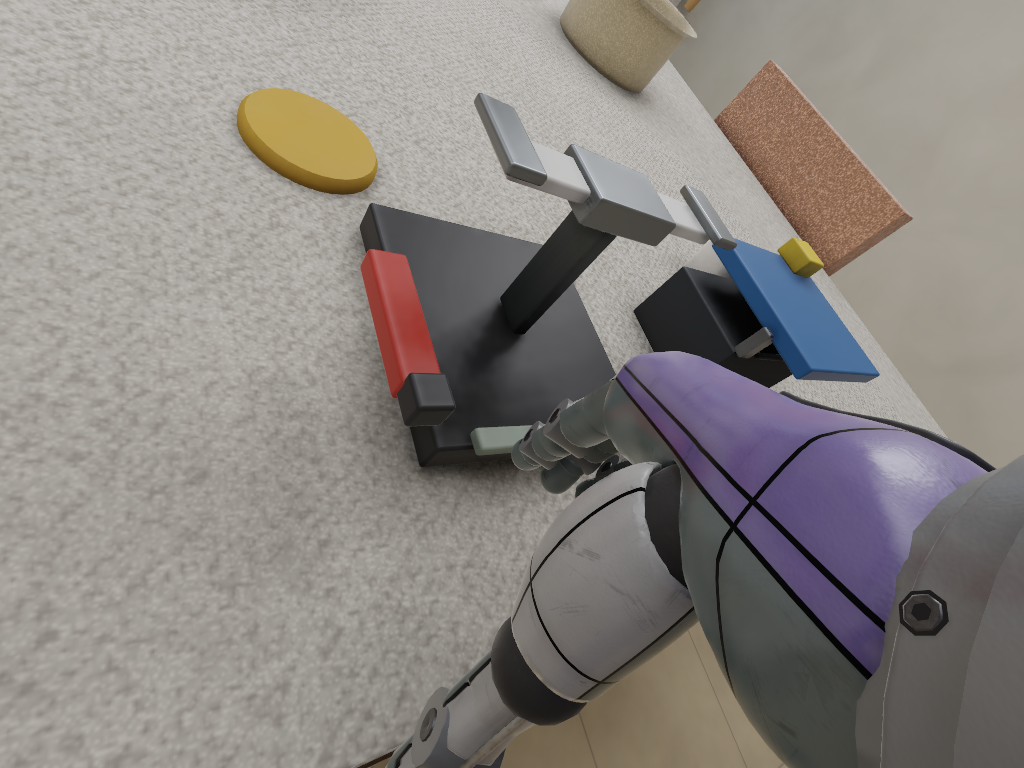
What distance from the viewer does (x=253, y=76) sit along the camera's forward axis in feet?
1.15

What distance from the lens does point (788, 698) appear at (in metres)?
0.06

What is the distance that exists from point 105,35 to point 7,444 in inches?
10.40

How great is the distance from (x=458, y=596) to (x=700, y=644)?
130.2 centimetres

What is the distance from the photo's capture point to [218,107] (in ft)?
1.04

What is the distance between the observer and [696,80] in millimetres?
3099

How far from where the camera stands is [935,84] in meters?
2.19

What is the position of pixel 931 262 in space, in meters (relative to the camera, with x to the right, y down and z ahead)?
(1.816, -0.526, 2.191)

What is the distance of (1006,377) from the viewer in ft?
6.57

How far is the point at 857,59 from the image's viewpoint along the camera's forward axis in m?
2.42

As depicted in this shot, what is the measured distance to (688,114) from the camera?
1.06 meters

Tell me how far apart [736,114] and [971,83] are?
5.936ft

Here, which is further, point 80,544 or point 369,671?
point 369,671

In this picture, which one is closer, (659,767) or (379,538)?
(379,538)

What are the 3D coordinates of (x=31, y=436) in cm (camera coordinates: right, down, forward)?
(-17.0, 1.9, 17.9)

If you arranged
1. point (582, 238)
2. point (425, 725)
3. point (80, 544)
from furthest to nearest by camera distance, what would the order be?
point (582, 238) → point (80, 544) → point (425, 725)

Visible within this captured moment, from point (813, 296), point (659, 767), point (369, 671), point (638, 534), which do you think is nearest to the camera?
point (638, 534)

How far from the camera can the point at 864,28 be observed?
7.879 ft

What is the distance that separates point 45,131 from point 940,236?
9.399 ft

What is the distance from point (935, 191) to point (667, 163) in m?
2.17

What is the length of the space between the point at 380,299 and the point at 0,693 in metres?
0.17

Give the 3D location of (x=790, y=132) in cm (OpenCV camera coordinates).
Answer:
(57.7, -52.1, 104.8)
